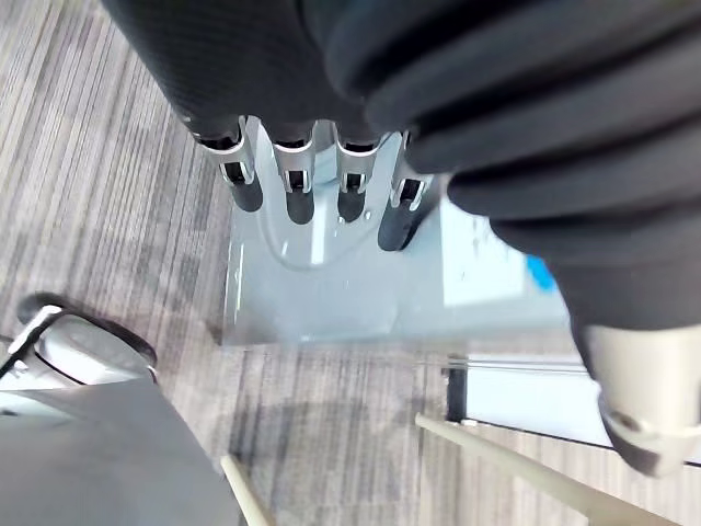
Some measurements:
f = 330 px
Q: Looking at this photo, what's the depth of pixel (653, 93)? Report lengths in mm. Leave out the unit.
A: 41
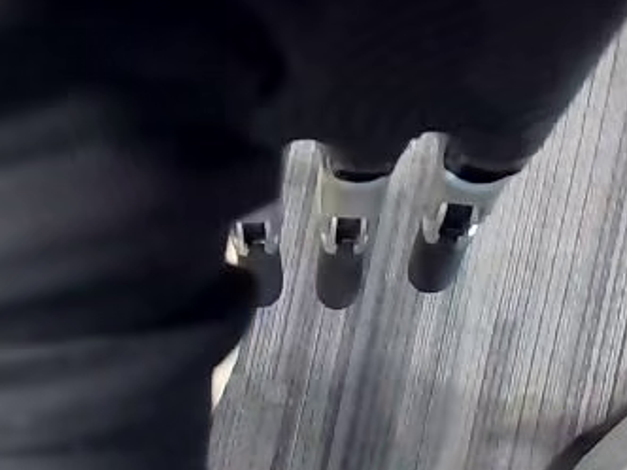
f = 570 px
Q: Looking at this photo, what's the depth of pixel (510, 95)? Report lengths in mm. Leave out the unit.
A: 87
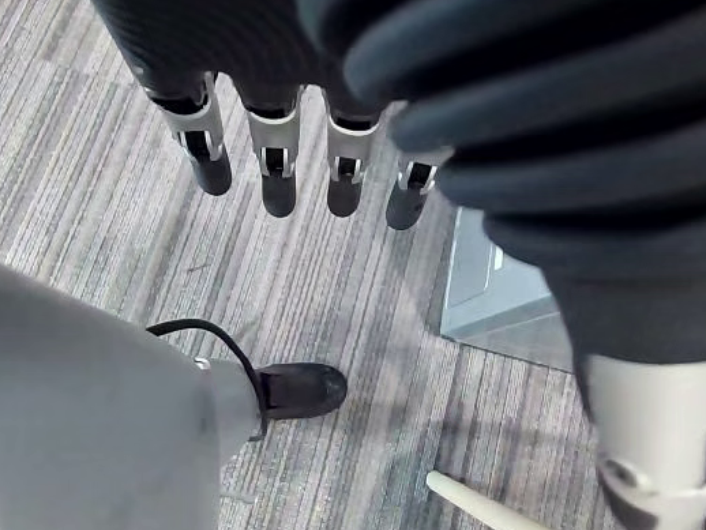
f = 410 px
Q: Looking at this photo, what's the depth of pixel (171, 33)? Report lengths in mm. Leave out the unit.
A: 100
